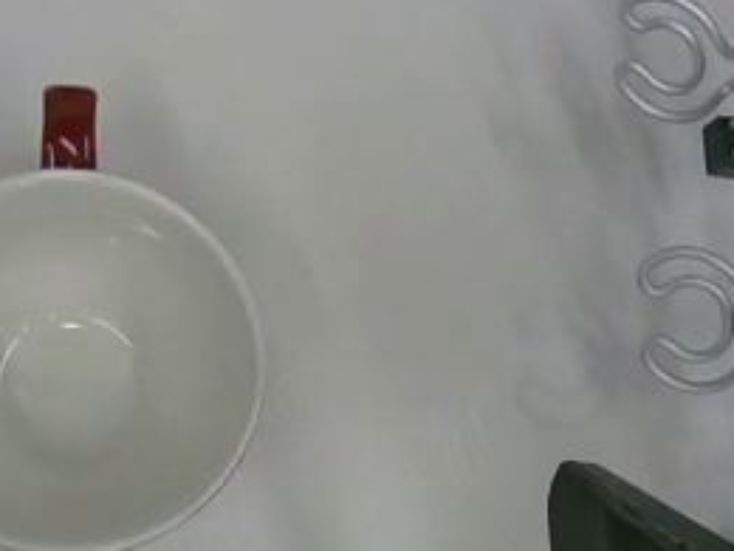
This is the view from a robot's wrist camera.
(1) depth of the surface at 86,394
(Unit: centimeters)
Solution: Maybe 37.8 centimeters.
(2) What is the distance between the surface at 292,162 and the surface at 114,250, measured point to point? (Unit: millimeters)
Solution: Approximately 91 millimeters.
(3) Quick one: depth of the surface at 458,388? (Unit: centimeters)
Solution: It's about 41.3 centimeters away.
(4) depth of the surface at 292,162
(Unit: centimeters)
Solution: I'd estimate 42.0 centimeters.
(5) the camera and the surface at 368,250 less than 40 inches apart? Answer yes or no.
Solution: yes
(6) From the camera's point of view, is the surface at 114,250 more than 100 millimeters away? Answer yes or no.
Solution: yes
